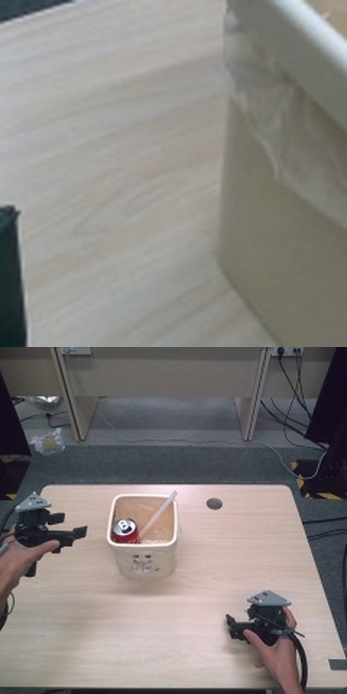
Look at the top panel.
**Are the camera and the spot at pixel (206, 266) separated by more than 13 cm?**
yes

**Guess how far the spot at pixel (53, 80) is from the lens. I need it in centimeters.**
38.5

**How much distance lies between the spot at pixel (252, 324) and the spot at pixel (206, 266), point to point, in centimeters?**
3.5

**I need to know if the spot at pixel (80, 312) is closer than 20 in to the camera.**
yes

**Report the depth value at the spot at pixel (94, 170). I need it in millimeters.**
340

